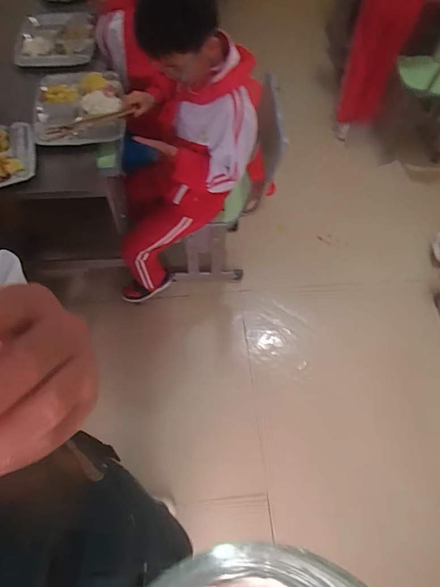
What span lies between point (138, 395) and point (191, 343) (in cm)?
32.3

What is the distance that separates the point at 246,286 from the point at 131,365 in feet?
2.046

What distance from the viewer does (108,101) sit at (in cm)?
122.0

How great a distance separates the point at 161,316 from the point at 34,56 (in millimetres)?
1064

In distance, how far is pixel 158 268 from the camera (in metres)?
1.628

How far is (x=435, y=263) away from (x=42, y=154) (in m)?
1.761

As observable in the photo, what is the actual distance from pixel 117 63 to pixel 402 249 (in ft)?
5.061

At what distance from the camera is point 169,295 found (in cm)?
177.1

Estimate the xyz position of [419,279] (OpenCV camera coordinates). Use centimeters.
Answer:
(92.2, -6.7, 184.3)

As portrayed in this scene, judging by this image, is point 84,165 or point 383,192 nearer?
point 84,165

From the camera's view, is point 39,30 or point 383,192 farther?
point 383,192

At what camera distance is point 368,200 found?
7.625ft

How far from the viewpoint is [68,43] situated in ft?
4.435

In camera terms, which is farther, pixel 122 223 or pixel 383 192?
pixel 383 192

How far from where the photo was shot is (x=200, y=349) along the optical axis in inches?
68.69

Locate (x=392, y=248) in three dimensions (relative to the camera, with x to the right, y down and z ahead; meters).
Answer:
(0.877, -0.230, 2.037)

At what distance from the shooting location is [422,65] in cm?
187.9

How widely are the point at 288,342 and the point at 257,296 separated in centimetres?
24.7

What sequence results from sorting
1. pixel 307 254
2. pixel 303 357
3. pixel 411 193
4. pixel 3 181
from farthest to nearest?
pixel 411 193
pixel 307 254
pixel 303 357
pixel 3 181

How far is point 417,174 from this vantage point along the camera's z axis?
2.193 meters

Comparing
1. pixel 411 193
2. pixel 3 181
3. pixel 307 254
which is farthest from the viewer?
pixel 411 193

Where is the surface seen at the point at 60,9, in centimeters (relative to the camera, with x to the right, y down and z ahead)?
(-58.0, -103.5, 145.8)

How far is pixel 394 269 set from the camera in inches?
75.18
